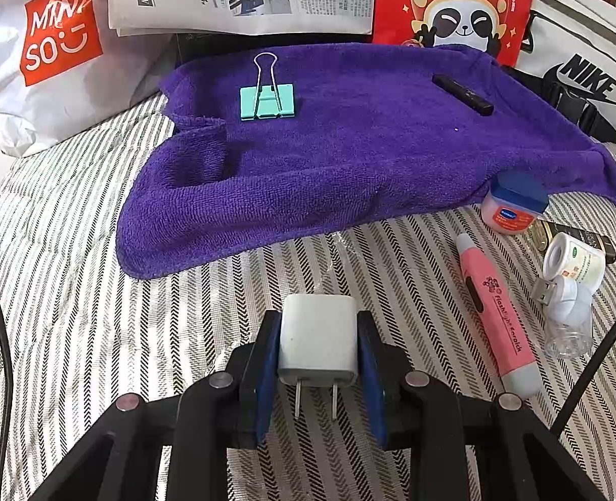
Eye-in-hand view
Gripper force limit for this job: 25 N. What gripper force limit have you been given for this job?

25 N

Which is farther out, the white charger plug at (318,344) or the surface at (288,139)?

The surface at (288,139).

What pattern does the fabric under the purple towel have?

Dark and light stripes

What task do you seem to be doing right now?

Gripping a white charger plug

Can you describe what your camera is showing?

Two black gripper fingers are around a white charger plug over a striped fabric surface, with a purple towel holding a teal binder clip and a black object, and a pink tube, a small blue-lidded jar and some bags around it.

